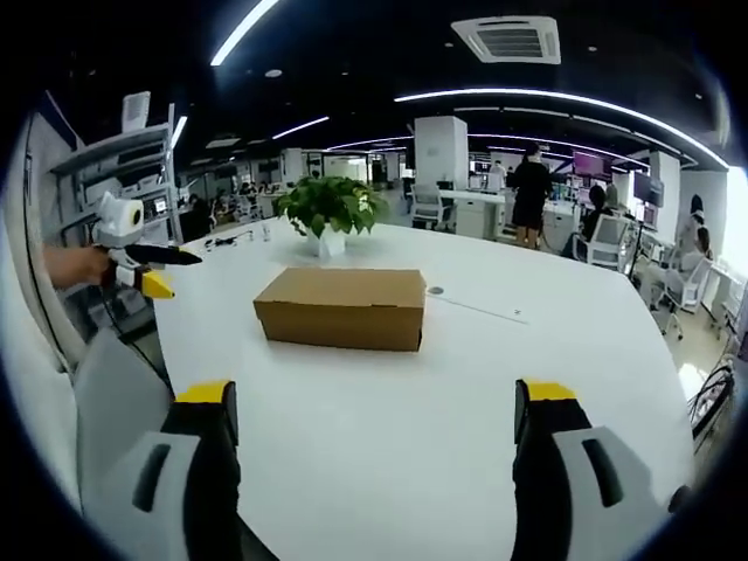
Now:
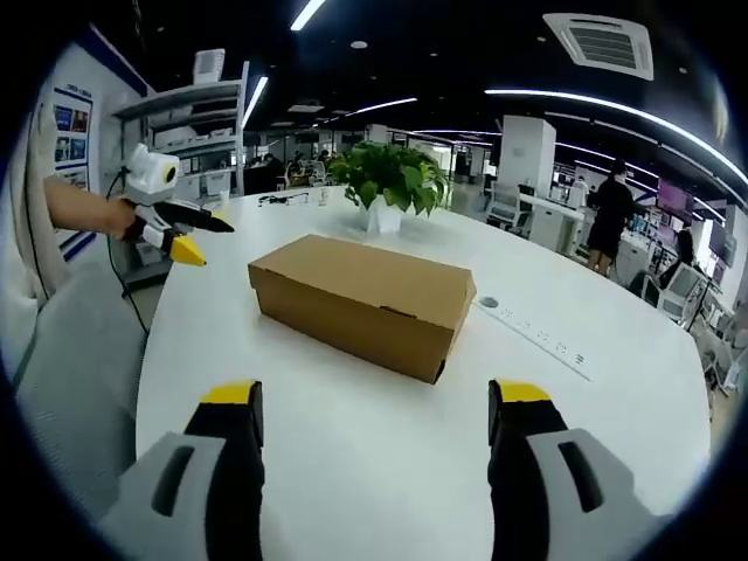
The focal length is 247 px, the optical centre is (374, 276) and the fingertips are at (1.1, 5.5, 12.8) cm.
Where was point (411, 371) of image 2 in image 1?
[398, 346]
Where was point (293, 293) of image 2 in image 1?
[298, 314]
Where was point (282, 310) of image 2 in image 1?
[288, 330]
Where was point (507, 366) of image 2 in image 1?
[463, 331]
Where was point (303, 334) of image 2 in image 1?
[306, 345]
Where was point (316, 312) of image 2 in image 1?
[320, 324]
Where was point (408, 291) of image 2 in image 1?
[380, 292]
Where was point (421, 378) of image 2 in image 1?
[406, 349]
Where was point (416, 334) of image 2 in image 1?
[398, 318]
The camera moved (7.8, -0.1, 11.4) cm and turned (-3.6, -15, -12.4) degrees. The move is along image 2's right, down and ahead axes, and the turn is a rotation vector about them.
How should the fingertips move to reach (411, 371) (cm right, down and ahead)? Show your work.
In image 1: (398, 346)
Lens distortion: small
Without the rotation = (398, 346) rotated by (3.6, 15, 12.4) degrees = (450, 344)
Parallax in x = 450 − 411 = 39 px
Pixels from centre = 450 − 374 = 76 px
Depth = (focal length × move right − pixels from centre × move ahead) / parallax = (247 × 7.8 − 76 × 11.4) / 39 = (1926.6 − 866.4) / 39 = 1060.2 / 39 = 27.2 cm
Right of the camera ≈ 4.4 cm
Down from the camera ≈ 11.1 cm
Offset = (right, down, depth) − fingertips = (4.4, 11.1, 27.2) − (1.1, 5.5, 12.8) = (3.3, 5.6, 14.4) cm
Between the fingers? no
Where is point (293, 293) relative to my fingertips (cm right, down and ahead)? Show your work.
In image 1: (298, 314)
Lens distortion: small
Without the rotation = (298, 314) rotated by (3.6, 15, 12.4) degrees = (360, 287)
Parallax in x = 360 − 293 = 67 px
Pixels from centre = 360 − 374 = -14 px
Depth = (focal length × move right − pixels from centre × move ahead) / parallax = (247 × 7.8 − (-14) × 11.4) / 67 = (1926.6 − (-159.6)) / 67 = 2086.2 / 67 = 31.1 cm
Right of the camera ≈ -10.7 cm
Down from the camera ≈ 2.3 cm
Offset = (right, down, depth) − fingertips = (-10.7, 2.3, 31.1) − (1.1, 5.5, 12.8) = (-11.8, -3.2, 18.3) cm
Between the fingers? no
